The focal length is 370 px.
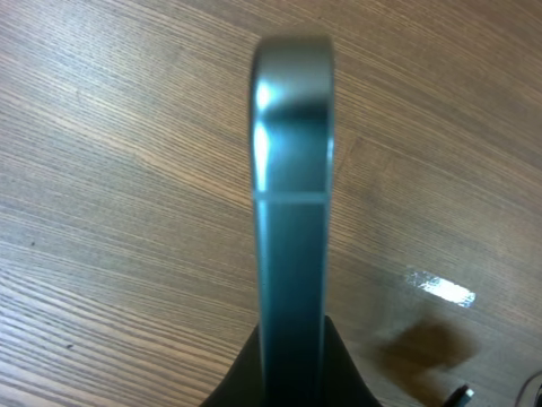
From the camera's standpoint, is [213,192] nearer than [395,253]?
Yes

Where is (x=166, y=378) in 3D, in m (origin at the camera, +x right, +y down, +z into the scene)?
(-0.096, 0.161, 0.343)

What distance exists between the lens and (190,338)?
0.339 meters

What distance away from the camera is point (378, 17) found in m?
0.314

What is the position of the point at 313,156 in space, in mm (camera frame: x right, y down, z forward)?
(6, -6, 48)

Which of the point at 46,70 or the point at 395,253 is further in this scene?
the point at 395,253

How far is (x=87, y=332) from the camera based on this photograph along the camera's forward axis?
32.9 centimetres

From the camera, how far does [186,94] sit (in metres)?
0.308

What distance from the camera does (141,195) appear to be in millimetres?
316

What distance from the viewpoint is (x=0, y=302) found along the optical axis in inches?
12.50

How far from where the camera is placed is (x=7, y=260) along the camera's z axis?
31.3 cm

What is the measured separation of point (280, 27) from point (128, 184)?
18.3cm

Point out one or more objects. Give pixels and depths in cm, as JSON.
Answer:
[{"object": "phone", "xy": [293, 204], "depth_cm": 5.1}]

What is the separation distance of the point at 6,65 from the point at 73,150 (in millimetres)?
77

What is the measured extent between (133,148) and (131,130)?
15mm

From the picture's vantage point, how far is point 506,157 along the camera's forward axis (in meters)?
0.345

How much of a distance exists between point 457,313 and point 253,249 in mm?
225

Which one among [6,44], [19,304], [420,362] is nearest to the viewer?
[6,44]
